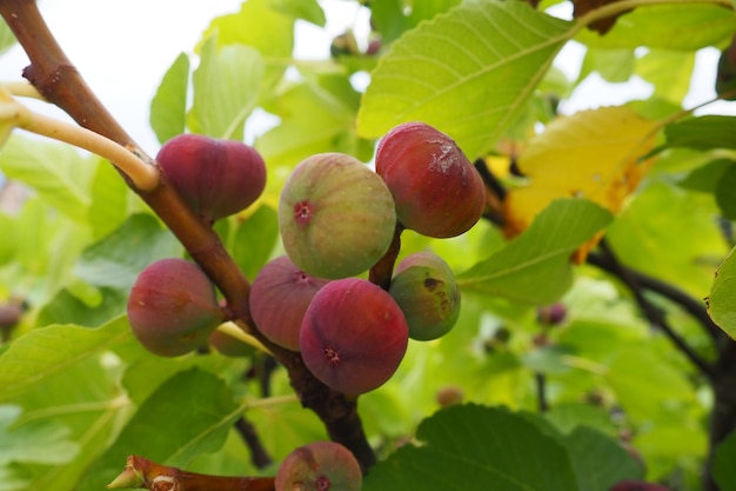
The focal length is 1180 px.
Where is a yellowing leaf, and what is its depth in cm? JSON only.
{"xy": [581, 164], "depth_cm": 68.9}
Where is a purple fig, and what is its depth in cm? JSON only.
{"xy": [430, 180], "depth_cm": 42.4}
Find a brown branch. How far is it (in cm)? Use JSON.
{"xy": [648, 306], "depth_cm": 89.8}
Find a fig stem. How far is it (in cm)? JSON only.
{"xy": [89, 144], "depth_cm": 43.2}
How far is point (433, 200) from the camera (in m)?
0.42
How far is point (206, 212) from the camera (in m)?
0.50
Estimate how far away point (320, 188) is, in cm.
42.1
